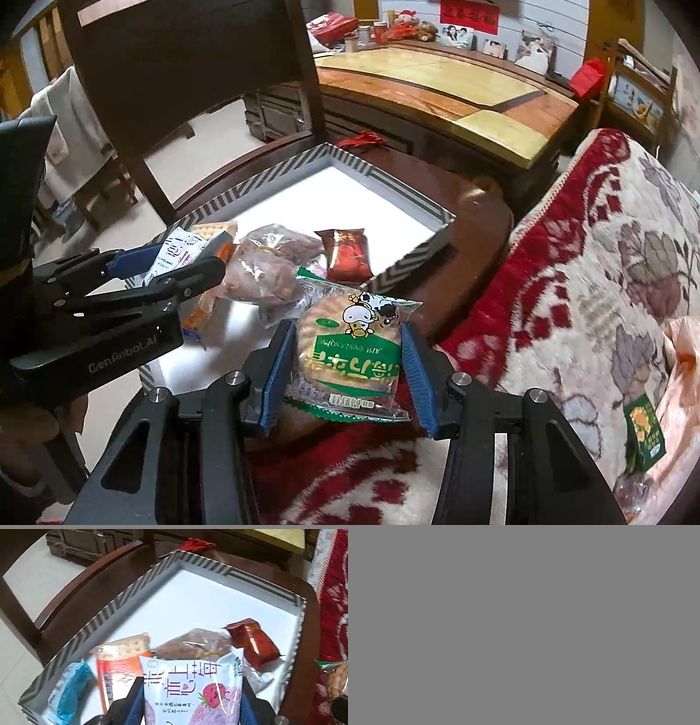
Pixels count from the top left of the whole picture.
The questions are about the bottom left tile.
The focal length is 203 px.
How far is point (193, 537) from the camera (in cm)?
58.9
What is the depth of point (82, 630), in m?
0.211
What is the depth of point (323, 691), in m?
0.225
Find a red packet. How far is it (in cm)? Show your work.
Position in the image: (253, 641)
Edges: (236, 622), (269, 663)
Apparent size = √((269 - 236)² + (663 - 622)²) = 53 px
True size ≈ 6.0 cm
Depth = focal length × true size / apparent size = 203 × 6.0 / 53 = 23.0 cm
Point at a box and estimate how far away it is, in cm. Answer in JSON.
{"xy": [139, 586], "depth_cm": 27.6}
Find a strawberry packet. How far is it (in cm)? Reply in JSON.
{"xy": [192, 698], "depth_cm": 10.4}
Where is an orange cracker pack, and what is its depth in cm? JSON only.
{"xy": [118, 665], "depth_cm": 17.8}
